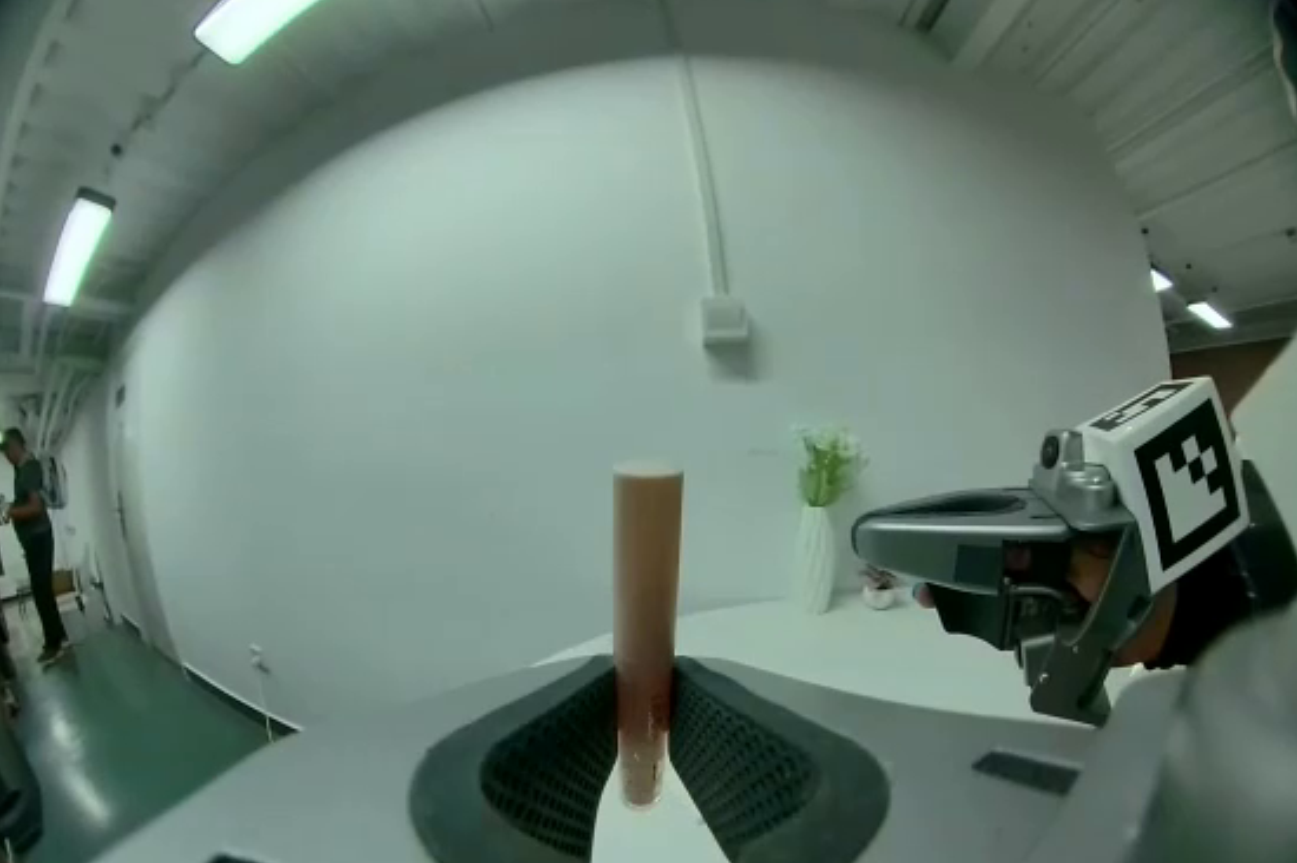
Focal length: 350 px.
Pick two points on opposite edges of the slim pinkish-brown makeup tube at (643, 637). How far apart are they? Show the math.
Real size ~ 1.6 cm
Endpoints: (614, 637), (673, 637)
Size in pixels = 673 - 614 = 59 px
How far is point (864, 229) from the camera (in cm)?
62.6
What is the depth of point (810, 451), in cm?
62.0
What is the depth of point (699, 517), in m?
0.723
